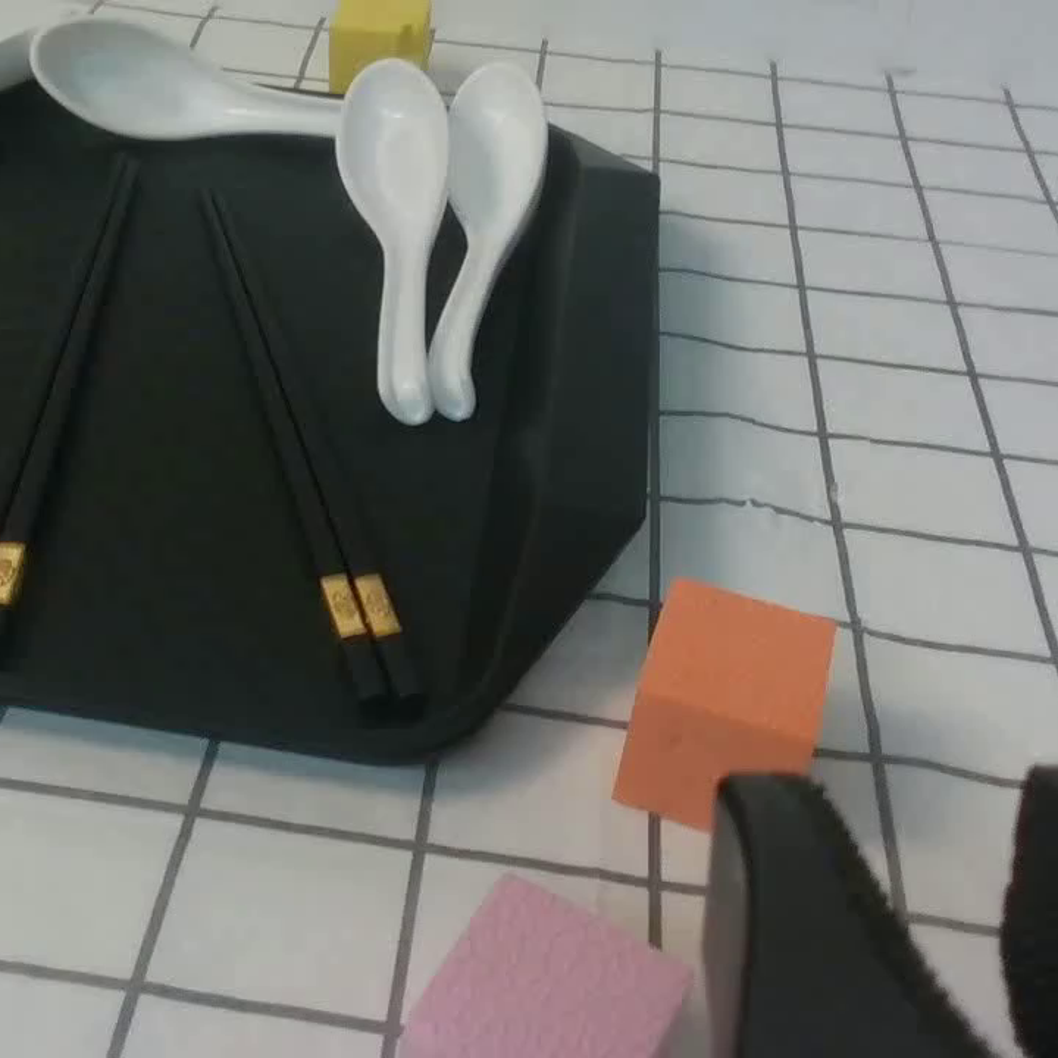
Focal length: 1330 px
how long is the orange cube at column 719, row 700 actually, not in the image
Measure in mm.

That's around 49 millimetres.

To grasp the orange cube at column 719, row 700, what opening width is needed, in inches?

1.4 inches, roughly.

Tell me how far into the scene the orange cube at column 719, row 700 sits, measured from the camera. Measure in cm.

26.3 centimetres, roughly.

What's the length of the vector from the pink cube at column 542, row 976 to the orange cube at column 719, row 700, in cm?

It comes to 6.6 centimetres.

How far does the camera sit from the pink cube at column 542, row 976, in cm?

The pink cube at column 542, row 976 sits about 23.5 centimetres away.

